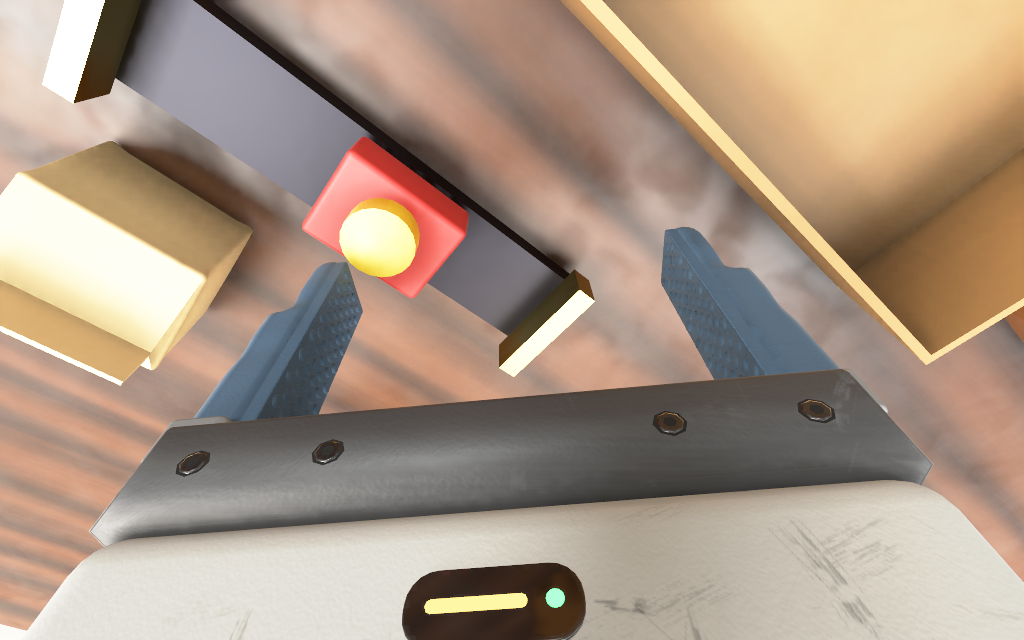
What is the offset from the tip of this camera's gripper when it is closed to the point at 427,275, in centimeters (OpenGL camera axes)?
(-2.8, 0.0, -1.0)

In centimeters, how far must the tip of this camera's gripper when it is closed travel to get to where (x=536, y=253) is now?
3.7

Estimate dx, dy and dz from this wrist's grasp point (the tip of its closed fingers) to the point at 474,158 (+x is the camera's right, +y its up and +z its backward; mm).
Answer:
(-12, 43, -17)

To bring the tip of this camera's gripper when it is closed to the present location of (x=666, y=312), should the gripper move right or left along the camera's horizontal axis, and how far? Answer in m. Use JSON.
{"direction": "right", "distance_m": 0.071}

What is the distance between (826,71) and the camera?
0.162 meters

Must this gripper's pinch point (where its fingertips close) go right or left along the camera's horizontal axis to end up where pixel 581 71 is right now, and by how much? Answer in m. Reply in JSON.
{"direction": "right", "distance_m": 0.025}

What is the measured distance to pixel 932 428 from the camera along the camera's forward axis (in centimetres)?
26.4

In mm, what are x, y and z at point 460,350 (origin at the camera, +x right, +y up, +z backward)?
(-24, -14, -229)

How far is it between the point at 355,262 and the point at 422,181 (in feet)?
0.122

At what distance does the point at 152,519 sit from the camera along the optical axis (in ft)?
0.216

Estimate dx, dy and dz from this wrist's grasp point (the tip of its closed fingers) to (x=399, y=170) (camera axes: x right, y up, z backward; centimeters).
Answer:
(-3.6, 3.4, 0.0)

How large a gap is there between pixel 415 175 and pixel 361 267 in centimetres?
3.8

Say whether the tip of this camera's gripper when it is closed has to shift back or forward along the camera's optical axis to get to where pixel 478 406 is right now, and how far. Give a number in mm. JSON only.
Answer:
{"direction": "back", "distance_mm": 86}

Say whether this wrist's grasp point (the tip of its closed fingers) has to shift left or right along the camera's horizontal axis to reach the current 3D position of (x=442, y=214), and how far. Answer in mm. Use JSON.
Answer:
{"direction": "left", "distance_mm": 21}

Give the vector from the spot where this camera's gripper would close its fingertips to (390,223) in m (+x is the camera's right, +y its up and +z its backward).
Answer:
(-0.036, 0.014, 0.013)

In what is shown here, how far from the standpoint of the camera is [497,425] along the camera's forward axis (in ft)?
0.242

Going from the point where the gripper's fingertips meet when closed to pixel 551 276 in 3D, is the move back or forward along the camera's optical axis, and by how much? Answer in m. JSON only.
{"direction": "forward", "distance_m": 0.033}

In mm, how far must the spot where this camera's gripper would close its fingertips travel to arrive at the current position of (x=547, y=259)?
42

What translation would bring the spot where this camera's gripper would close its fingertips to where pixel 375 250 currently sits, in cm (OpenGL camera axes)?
(-4.1, 0.6, 1.0)

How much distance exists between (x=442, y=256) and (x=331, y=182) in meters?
0.042
